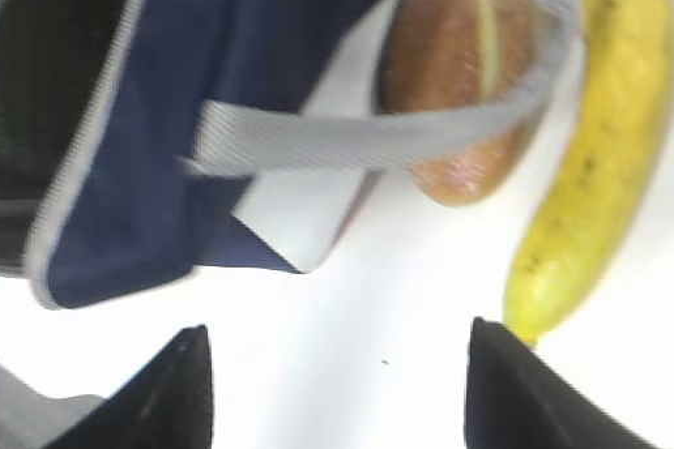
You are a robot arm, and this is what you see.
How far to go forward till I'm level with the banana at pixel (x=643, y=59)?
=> About 14.6 cm
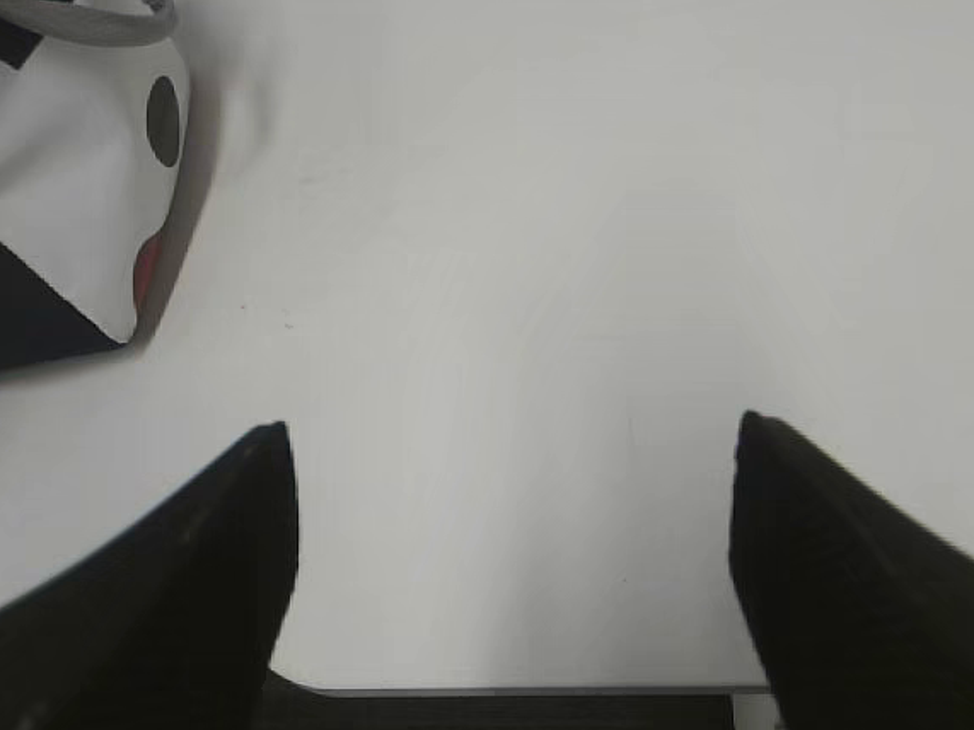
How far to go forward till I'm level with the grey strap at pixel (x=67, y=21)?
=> About 27.1 cm
